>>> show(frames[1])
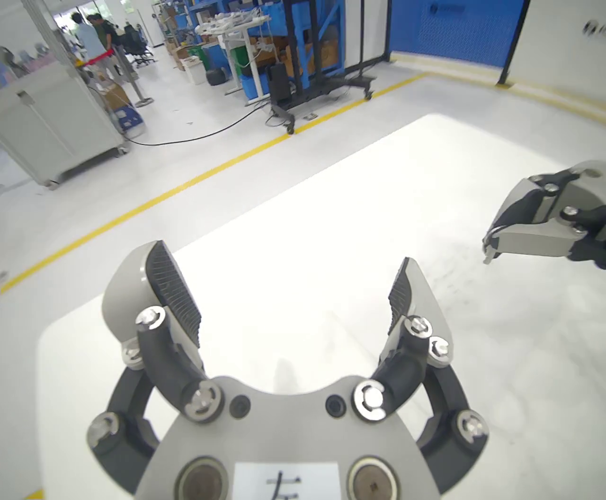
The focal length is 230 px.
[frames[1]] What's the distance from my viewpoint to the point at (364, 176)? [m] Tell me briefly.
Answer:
About 0.47m from the camera.
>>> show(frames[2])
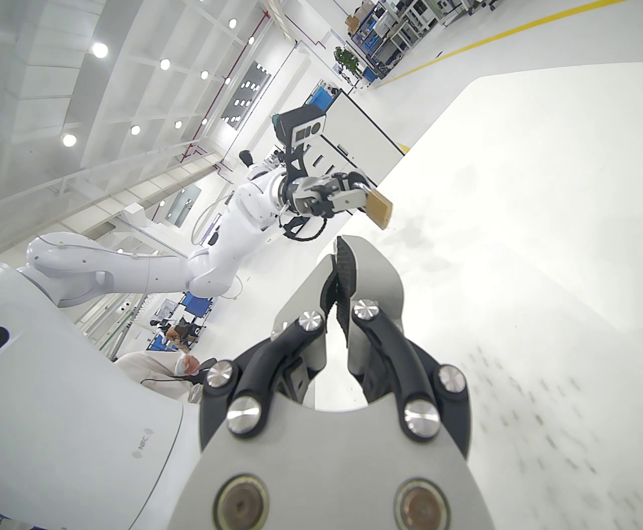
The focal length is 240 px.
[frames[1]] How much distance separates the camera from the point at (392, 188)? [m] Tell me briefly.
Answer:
Estimated at 0.44m.
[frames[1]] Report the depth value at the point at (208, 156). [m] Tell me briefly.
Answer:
It's about 2.01m away.
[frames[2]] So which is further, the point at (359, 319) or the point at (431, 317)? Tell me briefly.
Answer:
It would be the point at (431, 317).
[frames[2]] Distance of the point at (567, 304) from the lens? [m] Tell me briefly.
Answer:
Looks like 0.17m.
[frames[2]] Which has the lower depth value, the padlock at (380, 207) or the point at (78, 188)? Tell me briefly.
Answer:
Closer: the padlock at (380, 207)
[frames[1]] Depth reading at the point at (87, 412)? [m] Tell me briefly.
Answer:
0.27m, roughly.
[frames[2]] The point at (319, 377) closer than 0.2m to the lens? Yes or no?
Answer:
no
